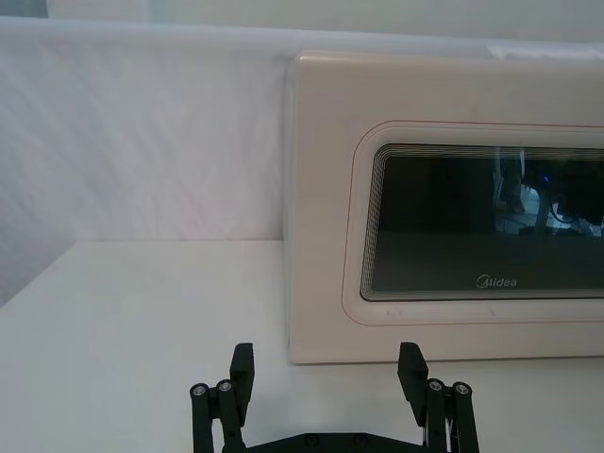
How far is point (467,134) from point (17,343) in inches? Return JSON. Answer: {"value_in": 16.9}
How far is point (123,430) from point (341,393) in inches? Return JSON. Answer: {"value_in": 6.6}
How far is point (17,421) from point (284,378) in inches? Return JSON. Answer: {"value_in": 8.0}
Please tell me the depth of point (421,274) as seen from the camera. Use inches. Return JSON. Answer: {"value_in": 11.6}
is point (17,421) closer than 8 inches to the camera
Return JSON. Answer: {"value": false}
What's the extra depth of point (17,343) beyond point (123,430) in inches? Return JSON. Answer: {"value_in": 3.0}
